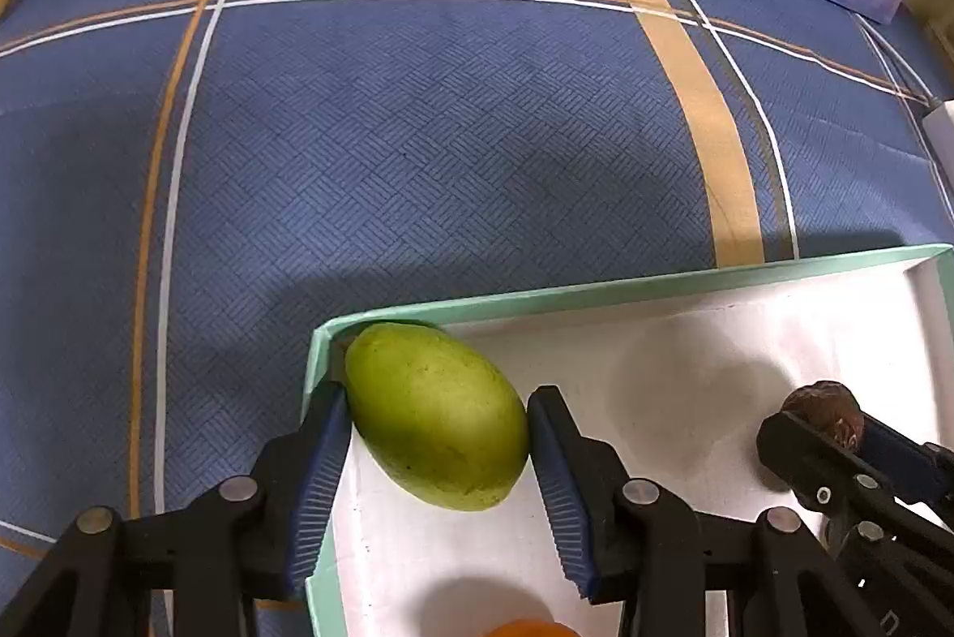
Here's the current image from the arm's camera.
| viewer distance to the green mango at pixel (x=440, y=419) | 0.10 meters |
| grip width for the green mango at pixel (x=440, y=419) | 0.05 meters |
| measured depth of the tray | 0.12 meters |
